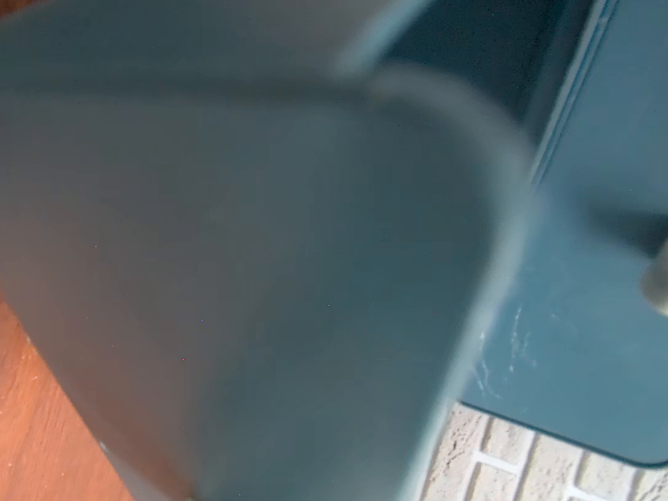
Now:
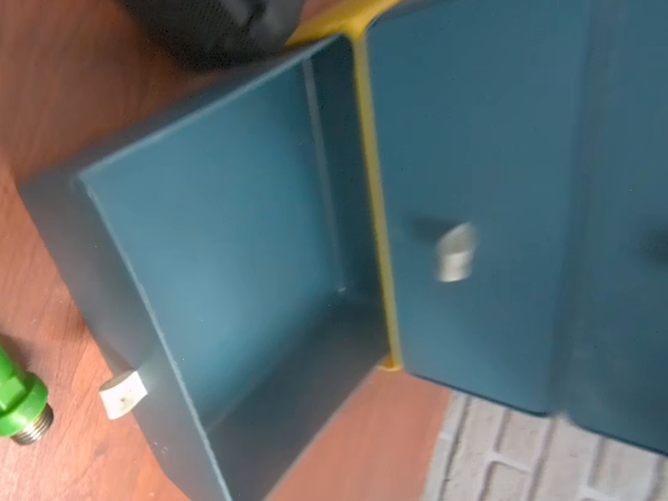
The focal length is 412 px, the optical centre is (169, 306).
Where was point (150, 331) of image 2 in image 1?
moved
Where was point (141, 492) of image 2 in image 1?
out of view
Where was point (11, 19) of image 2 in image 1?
out of view
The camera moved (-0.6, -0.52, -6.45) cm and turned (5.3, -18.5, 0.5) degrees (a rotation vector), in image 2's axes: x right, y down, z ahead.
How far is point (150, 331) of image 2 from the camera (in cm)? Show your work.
In image 1: it moved, so can't triangulate
Estimated depth: about 14.4 cm
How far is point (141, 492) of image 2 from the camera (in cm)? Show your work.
In image 1: out of view, so can't triangulate
Estimated depth: about 25.0 cm
